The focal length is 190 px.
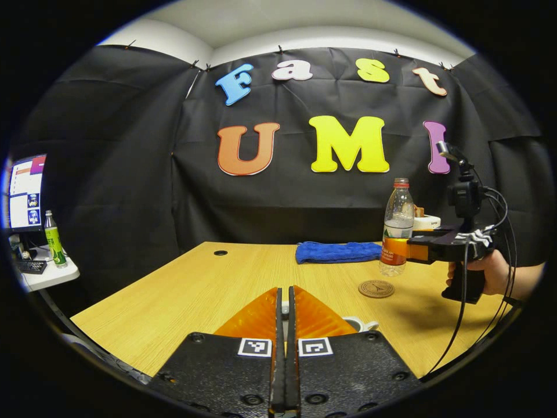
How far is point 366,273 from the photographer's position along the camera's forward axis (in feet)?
1.466

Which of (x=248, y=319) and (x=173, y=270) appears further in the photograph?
(x=173, y=270)

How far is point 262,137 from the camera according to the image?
0.802 m

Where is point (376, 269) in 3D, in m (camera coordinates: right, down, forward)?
(0.287, 0.200, 0.465)

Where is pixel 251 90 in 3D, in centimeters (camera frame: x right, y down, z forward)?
(-15.4, -72.9, 80.9)

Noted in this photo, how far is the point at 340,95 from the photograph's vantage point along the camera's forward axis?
2.292ft

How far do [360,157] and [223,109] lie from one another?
753 mm

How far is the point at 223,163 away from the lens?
2.699ft

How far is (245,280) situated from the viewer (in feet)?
1.428

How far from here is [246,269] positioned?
512 millimetres

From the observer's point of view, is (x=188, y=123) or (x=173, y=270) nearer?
(x=173, y=270)

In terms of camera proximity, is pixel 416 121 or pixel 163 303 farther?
pixel 416 121

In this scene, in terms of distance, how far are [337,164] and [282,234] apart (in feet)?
1.342

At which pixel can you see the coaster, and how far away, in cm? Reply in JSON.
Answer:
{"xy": [376, 288], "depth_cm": 35.2}

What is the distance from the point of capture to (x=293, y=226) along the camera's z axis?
764 millimetres

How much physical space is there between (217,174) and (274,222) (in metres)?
0.367

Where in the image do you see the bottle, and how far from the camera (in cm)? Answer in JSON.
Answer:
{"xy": [396, 227], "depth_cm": 27.8}

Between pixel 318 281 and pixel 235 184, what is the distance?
58.2 centimetres

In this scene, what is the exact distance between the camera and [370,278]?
1.349ft
